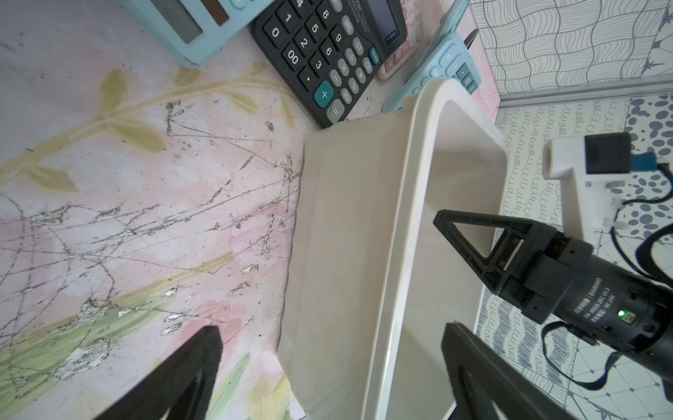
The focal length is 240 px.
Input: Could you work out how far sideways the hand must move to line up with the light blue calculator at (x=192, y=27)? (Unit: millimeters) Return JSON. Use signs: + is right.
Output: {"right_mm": -86}
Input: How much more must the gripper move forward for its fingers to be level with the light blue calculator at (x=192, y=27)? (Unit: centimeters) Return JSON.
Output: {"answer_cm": 11.4}
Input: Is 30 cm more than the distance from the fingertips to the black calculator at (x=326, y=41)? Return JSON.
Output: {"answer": true}
